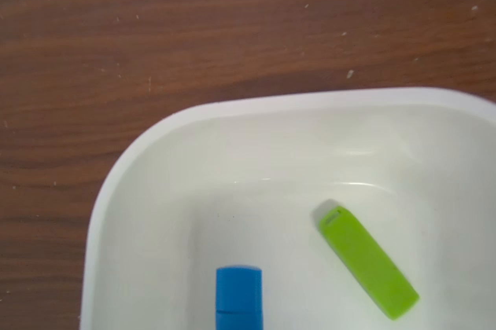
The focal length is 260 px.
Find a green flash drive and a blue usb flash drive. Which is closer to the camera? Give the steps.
Green flash drive: at (367, 257), depth ~ 14.2 cm
Blue usb flash drive: at (239, 299), depth ~ 9.1 cm
Comparison: 9.1 < 14.2
Closer: blue usb flash drive
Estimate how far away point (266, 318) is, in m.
0.151
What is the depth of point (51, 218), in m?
0.180
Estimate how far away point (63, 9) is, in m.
0.199
